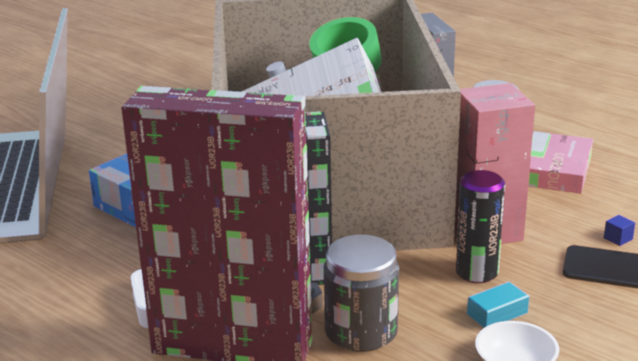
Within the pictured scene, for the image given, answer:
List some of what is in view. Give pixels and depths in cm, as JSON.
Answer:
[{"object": "jar", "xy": [361, 292], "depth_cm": 108.0}, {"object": "block", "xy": [619, 230], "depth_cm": 130.0}]

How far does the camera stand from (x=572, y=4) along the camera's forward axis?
2.189m

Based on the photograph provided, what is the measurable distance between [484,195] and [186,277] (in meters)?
0.362

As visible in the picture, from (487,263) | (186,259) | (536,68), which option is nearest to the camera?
(186,259)

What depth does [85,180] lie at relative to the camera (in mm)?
1503

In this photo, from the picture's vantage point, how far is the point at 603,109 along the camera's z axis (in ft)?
5.554

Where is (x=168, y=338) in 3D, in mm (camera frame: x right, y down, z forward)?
(-167, 174, 1113)

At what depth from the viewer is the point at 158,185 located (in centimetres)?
102.2

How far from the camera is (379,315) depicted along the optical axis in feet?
3.607

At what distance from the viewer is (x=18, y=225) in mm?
1366

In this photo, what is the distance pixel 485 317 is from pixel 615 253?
23.7 centimetres

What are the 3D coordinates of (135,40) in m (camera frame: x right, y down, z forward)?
(-0.371, -0.283, 2.040)

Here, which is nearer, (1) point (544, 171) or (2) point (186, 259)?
(2) point (186, 259)

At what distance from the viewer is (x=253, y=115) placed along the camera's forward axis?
963 mm

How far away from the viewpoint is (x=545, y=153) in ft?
4.864

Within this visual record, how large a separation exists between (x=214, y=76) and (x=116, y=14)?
995 mm

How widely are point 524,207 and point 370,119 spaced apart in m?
0.244

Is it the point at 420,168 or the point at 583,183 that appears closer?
the point at 420,168
